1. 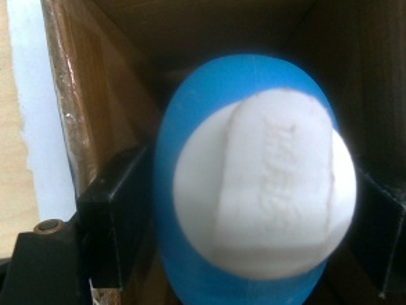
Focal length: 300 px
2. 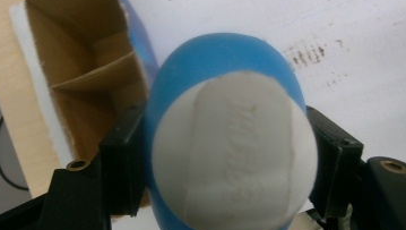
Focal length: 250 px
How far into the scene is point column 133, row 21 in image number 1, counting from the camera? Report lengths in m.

0.125 meters

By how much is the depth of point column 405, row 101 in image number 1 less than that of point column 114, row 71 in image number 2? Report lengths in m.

0.196 meters

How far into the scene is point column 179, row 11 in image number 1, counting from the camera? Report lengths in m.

0.123 meters

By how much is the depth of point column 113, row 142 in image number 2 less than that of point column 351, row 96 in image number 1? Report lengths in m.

0.037 meters

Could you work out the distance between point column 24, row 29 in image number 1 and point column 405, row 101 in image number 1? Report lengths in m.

0.284 meters

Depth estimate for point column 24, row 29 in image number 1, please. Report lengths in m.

0.255 meters

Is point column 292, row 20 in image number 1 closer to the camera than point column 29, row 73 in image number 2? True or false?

true

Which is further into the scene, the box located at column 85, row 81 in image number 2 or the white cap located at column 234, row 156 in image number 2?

the box

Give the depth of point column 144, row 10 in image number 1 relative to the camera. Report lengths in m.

0.117 meters

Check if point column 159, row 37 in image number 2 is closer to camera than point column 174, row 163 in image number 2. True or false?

false

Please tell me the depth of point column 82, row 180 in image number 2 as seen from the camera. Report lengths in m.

0.065 meters

